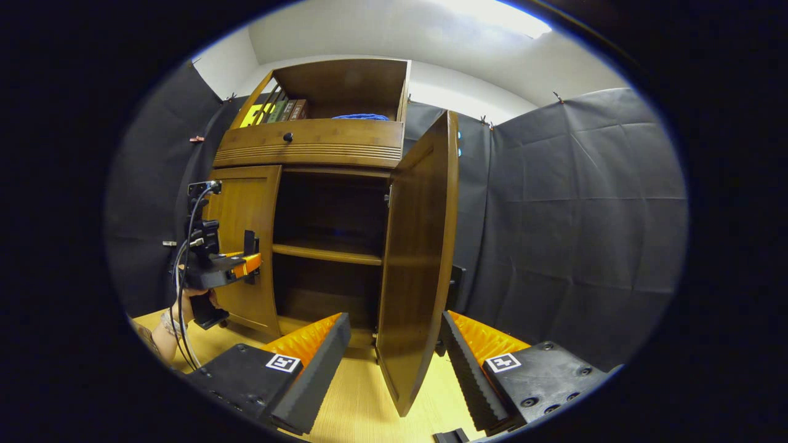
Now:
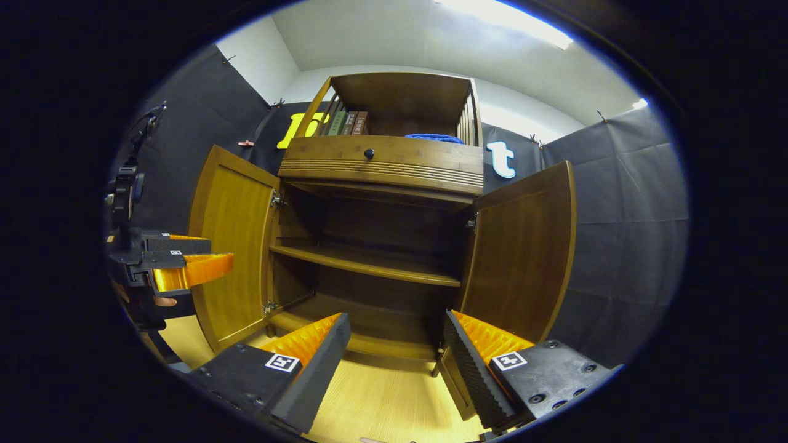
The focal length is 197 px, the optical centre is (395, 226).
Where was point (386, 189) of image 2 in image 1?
[302, 170]
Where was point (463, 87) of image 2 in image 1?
[399, 69]
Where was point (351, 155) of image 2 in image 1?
[273, 140]
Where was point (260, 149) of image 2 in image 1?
[209, 144]
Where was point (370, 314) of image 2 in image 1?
[313, 300]
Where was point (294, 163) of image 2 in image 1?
[225, 153]
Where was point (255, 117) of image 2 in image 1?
[207, 112]
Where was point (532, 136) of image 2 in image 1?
[482, 118]
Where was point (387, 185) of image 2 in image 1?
[303, 166]
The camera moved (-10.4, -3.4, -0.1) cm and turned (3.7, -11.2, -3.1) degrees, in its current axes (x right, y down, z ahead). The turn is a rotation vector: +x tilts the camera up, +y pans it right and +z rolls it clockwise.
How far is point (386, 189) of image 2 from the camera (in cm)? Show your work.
Match in image 1: (302, 170)
Lens distortion: too large to triangulate
Estimated depth ≈ 45.7 cm
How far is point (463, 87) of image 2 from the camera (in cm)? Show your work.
Match in image 1: (399, 69)
Lens distortion: too large to triangulate
Estimated depth ≈ 55.6 cm
